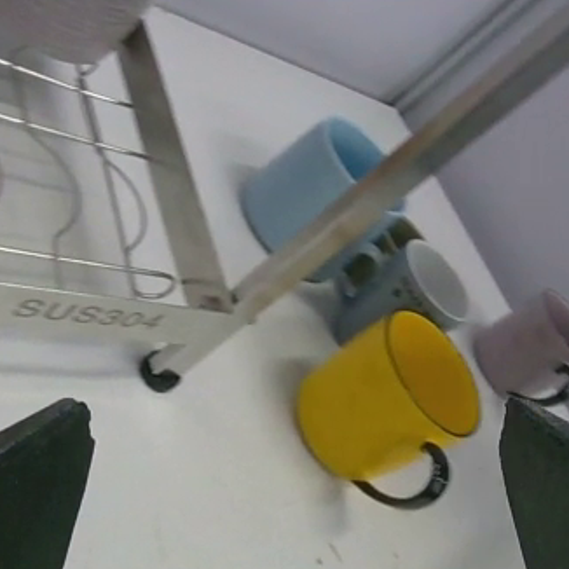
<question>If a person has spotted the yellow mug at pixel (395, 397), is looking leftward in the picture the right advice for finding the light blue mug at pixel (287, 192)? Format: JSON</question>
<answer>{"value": "yes"}</answer>
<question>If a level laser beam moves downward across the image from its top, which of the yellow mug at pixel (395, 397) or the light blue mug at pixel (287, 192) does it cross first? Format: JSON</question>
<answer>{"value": "the light blue mug"}</answer>
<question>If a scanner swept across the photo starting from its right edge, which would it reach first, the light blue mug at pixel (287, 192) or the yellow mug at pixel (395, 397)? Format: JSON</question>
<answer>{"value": "the yellow mug"}</answer>
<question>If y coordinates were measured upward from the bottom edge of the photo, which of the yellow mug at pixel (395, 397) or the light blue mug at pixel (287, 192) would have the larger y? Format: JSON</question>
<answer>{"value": "the light blue mug"}</answer>
